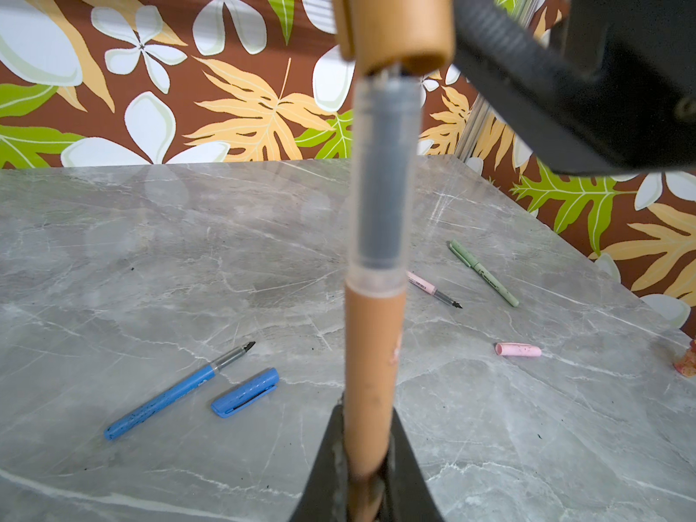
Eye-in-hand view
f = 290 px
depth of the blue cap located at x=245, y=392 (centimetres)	26.5
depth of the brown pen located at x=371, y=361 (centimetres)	5.7
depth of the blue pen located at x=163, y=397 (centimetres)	25.4
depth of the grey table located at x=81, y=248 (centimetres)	35.4
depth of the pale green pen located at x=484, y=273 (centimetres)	44.8
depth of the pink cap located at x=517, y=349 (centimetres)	35.4
